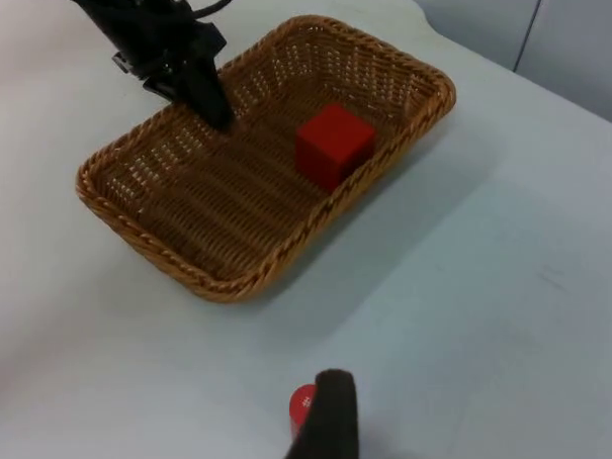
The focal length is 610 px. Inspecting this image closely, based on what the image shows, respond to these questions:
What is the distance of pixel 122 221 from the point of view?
0.47 m

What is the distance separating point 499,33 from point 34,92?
490 mm

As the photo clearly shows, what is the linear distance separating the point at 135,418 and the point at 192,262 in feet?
0.42

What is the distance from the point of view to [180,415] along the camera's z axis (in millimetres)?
443

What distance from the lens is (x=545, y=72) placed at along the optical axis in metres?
0.68

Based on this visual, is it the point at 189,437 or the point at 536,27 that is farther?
the point at 536,27

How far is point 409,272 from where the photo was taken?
0.51m

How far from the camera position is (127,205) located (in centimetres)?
52.8

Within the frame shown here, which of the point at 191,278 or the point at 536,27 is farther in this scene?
the point at 536,27

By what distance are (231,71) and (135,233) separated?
0.18 metres

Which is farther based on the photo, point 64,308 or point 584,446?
point 64,308

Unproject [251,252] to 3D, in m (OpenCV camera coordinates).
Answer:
(-0.045, 0.019, 0.510)

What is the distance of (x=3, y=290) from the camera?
0.50 metres

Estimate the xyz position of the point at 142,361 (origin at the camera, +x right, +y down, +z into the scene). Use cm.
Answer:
(-12.4, 10.0, 46.6)

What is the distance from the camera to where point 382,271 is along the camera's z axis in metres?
0.51

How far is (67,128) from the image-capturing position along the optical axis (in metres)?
0.60

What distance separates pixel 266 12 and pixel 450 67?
21.4cm
